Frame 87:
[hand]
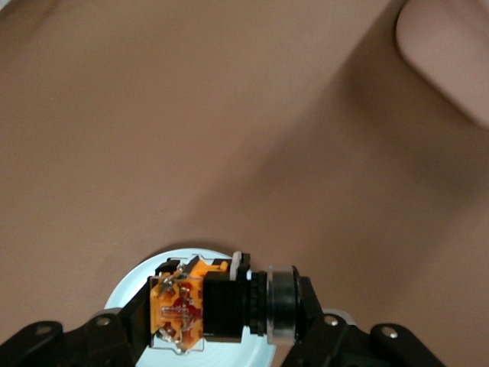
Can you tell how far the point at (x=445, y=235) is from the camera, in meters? 0.363 m
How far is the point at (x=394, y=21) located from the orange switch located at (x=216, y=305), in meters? 0.391 m
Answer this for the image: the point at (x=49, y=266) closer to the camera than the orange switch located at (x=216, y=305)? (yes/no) no
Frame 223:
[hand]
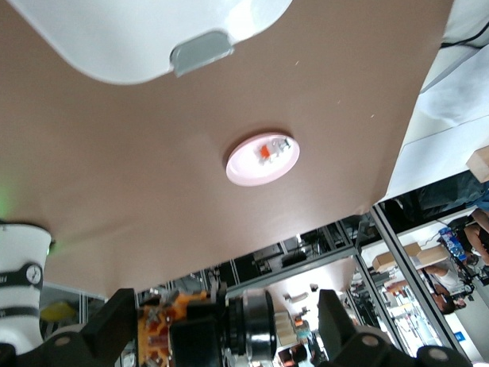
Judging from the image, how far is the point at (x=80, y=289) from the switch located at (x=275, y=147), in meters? 0.892 m
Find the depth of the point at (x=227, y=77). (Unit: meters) 0.527 m
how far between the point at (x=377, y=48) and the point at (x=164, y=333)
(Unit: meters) 0.598 m
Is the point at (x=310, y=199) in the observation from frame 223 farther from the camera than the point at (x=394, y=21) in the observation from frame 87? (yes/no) yes
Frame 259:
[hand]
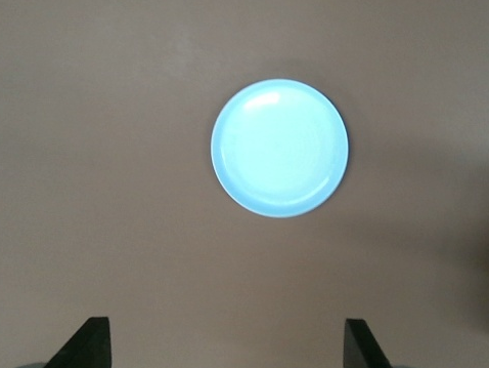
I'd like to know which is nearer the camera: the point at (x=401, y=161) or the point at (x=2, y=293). the point at (x=401, y=161)
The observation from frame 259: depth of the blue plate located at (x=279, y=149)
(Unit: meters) 0.548 m
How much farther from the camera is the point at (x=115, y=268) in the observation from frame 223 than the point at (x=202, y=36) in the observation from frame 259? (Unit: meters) 0.481 m
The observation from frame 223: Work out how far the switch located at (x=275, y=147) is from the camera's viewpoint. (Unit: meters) 0.700 m
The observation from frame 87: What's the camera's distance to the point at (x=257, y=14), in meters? 0.341 m
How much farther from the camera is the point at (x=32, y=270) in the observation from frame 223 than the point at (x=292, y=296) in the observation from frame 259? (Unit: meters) 0.089 m
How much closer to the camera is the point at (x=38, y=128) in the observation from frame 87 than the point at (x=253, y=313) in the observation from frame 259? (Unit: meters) 0.290 m
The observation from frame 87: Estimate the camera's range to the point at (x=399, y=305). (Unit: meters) 0.357 m
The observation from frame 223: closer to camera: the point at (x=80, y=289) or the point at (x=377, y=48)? the point at (x=377, y=48)
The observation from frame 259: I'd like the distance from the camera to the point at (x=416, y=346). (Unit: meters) 0.571 m
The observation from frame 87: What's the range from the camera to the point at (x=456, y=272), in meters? 0.364 m
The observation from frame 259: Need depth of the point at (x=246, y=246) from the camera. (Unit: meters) 0.589 m
